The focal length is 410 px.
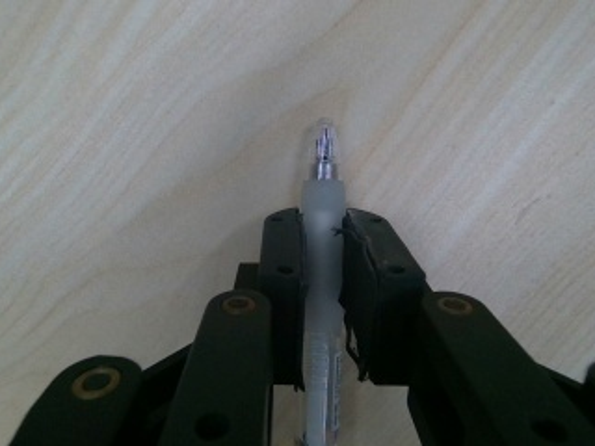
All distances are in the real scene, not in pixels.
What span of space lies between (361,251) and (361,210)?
0.93 inches

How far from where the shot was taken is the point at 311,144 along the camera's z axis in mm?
111

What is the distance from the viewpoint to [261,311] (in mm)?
68

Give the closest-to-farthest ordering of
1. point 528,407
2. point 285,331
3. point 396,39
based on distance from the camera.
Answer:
point 528,407
point 285,331
point 396,39

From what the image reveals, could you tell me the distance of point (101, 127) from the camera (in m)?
0.112

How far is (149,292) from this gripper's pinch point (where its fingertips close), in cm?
5.1

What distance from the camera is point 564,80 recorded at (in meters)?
0.108

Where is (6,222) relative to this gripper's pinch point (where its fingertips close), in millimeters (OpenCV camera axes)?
(-91, -8, 1)

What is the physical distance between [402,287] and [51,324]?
102 millimetres

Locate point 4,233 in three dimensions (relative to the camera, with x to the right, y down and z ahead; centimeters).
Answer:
(-8.5, 0.3, 11.5)

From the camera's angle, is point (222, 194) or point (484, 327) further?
point (222, 194)

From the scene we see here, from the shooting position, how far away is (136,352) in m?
0.115

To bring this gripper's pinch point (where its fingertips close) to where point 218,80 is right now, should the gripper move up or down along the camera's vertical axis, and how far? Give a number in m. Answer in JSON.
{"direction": "up", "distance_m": 0.047}

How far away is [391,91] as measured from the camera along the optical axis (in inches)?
4.31

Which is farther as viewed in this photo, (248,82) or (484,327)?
(248,82)

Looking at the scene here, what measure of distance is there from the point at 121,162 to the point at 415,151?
3.21 inches

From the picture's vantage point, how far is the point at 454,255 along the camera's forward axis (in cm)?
11.1

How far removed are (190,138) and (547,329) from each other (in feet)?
0.365

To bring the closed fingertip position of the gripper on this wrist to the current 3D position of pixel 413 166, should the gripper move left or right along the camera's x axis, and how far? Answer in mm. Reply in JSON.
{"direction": "right", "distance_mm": 24}

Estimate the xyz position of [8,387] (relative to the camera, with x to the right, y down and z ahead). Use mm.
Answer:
(-86, 49, 117)

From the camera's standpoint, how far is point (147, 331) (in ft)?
0.375

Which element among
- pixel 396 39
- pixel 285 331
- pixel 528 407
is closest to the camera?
pixel 528 407

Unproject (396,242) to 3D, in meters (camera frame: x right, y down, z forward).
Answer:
(0.020, 0.004, 0.081)

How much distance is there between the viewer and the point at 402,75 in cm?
10.9

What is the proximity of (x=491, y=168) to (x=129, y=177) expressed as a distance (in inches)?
3.93

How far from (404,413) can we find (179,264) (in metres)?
0.076
